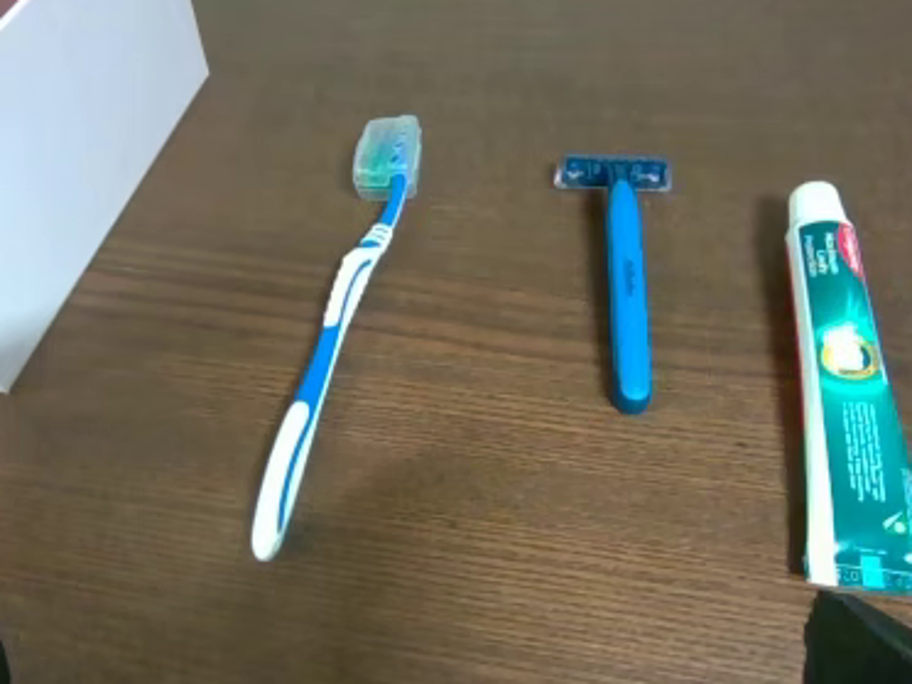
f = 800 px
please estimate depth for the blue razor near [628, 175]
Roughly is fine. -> 306 millimetres or so.
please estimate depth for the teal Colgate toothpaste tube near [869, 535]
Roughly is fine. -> 208 millimetres or so.
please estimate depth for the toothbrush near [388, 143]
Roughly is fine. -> 323 millimetres or so.
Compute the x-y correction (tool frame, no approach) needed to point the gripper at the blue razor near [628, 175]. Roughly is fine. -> 92 millimetres to the right and 6 millimetres up to line up with the blue razor near [628, 175].
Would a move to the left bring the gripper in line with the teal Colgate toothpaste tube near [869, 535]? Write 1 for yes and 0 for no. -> 0
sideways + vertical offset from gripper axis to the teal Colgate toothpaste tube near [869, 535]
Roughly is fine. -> The sideways and vertical offset from the gripper's axis to the teal Colgate toothpaste tube near [869, 535] is 127 millimetres to the right and 59 millimetres down.
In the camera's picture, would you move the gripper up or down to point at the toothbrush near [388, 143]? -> Looks like up.
